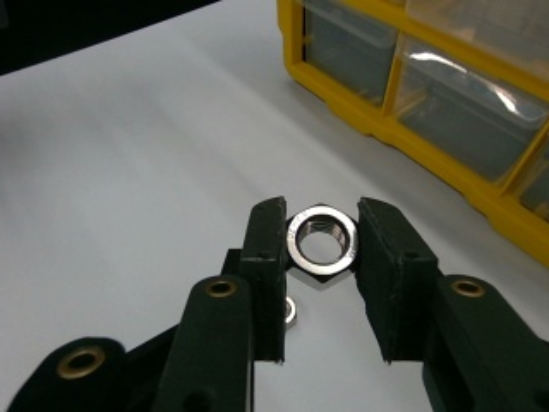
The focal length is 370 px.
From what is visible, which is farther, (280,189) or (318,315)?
(280,189)

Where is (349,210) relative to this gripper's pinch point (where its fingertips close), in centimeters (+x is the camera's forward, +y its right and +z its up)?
(19.2, 4.8, 0.3)

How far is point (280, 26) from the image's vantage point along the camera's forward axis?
0.377m

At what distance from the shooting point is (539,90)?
21.0 cm

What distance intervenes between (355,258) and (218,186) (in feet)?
0.772

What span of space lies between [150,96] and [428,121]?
289 mm

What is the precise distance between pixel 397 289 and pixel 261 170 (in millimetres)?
267

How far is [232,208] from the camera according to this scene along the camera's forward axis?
0.311 meters

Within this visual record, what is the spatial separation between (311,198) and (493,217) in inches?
5.60

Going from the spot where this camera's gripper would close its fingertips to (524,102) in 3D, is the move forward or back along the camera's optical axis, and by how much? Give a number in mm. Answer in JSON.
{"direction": "forward", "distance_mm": 109}

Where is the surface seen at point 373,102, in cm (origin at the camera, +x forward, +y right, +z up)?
(34.3, 9.2, 9.7)

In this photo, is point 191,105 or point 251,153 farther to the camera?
point 191,105

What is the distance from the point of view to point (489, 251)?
10.75 inches

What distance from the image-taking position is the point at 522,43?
8.24 inches

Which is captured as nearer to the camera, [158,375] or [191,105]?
[158,375]

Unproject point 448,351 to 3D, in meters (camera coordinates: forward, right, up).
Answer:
(0.069, 0.033, -0.028)

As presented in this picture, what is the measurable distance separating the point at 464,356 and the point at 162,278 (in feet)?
0.806

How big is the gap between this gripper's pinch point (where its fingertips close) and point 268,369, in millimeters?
154

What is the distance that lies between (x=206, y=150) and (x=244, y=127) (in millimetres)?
46

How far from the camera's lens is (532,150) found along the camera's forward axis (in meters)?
0.235

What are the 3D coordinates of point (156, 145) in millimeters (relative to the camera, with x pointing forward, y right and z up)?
(364, -113, 59)

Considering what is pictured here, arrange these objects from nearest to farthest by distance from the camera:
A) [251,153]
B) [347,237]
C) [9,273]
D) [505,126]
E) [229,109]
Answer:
1. [347,237]
2. [505,126]
3. [9,273]
4. [251,153]
5. [229,109]

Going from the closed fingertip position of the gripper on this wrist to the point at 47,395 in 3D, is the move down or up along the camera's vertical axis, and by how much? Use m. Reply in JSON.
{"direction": "down", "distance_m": 0.020}

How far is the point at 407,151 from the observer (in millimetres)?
326

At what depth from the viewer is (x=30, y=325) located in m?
0.259

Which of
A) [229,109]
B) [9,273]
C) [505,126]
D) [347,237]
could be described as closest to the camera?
[347,237]

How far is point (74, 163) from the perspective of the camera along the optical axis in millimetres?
354
